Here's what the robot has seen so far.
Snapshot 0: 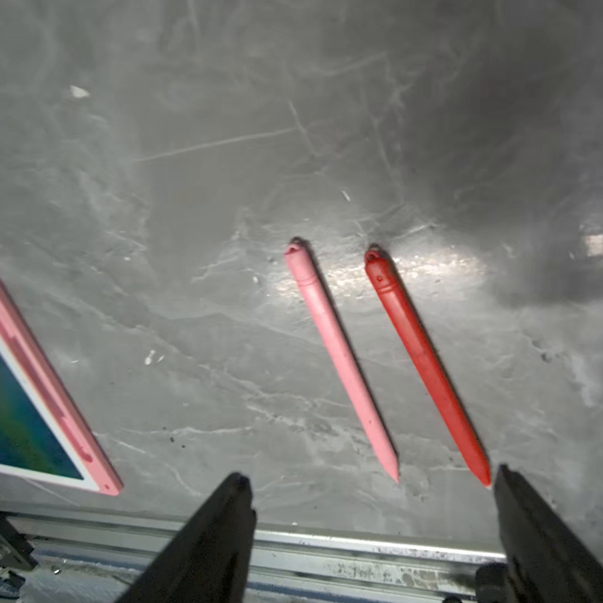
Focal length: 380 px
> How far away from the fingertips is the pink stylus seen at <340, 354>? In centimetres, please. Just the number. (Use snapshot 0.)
6.5
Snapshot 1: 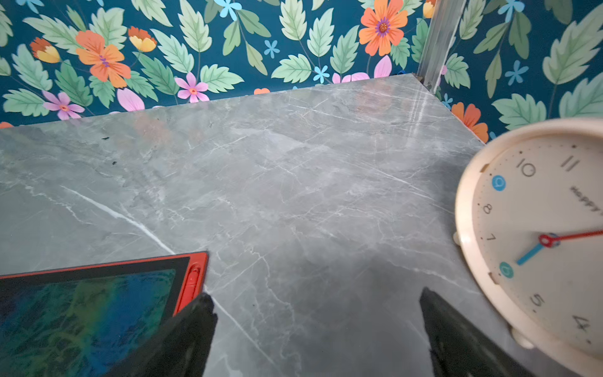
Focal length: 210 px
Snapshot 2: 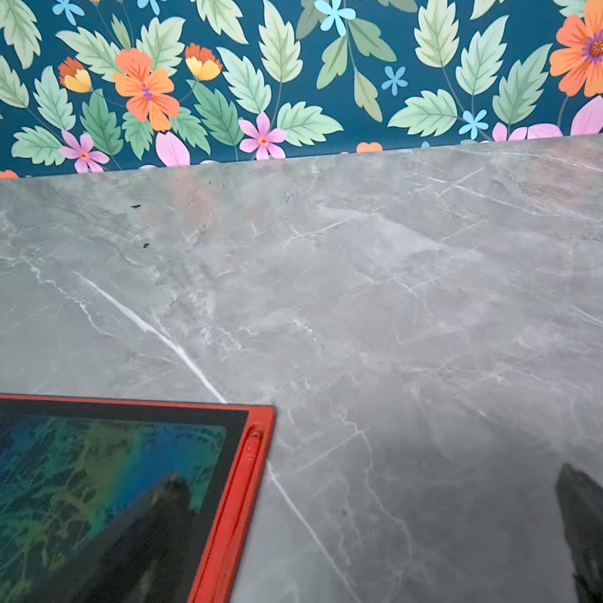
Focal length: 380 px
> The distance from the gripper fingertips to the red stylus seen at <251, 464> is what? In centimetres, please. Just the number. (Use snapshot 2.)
12.7
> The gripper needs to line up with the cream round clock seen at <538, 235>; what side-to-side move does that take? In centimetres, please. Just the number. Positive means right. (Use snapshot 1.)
15.4
